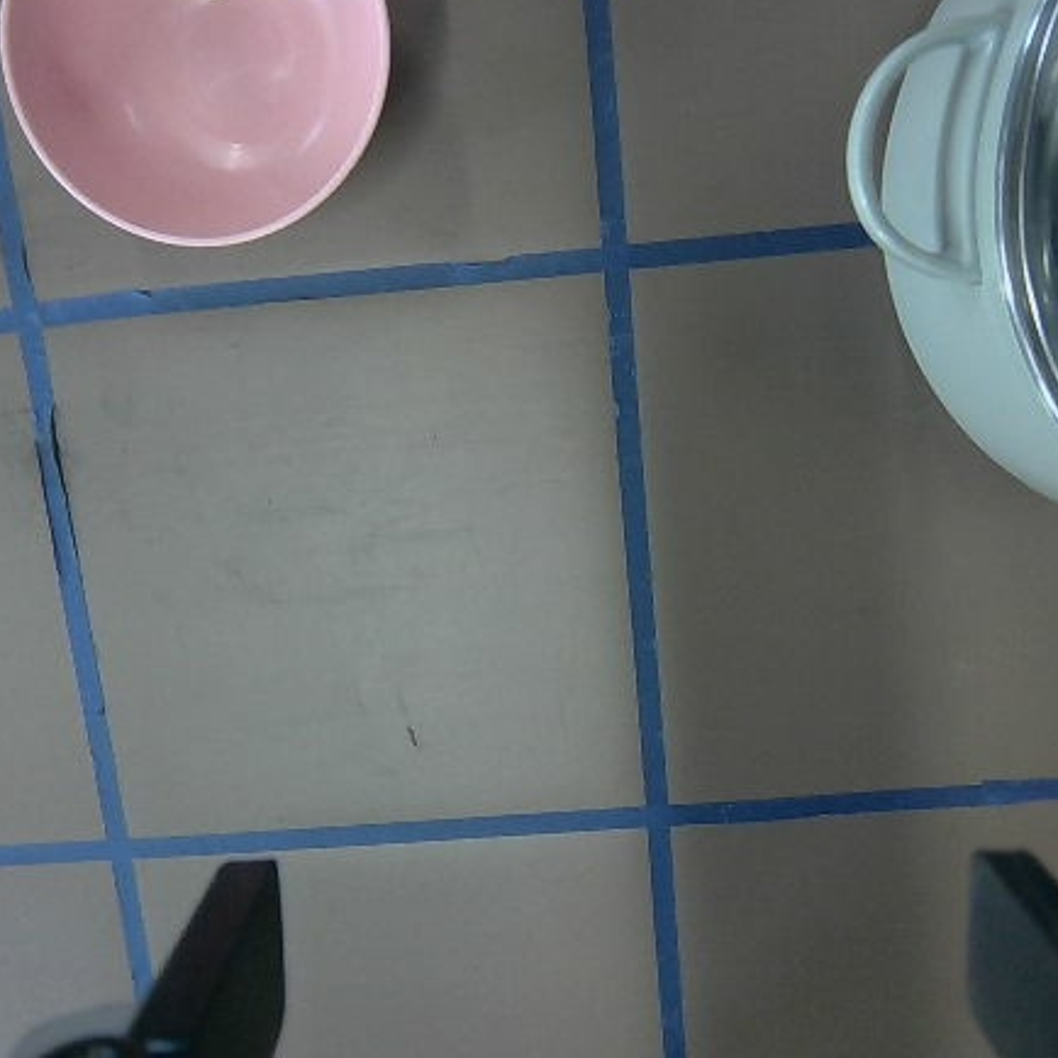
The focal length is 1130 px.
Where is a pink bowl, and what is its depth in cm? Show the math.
Pixel: (198, 40)
Edges: (3, 67), (388, 67)
Span in pixels = 388 − 3 = 385 px
Actual span ≈ 13.2 cm
Depth = focal length × actual span / span in pixels = 1130 × 13.2 / 385 = 38.7 cm
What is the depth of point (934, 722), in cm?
46.9
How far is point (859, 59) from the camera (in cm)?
42.0
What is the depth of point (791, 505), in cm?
45.5
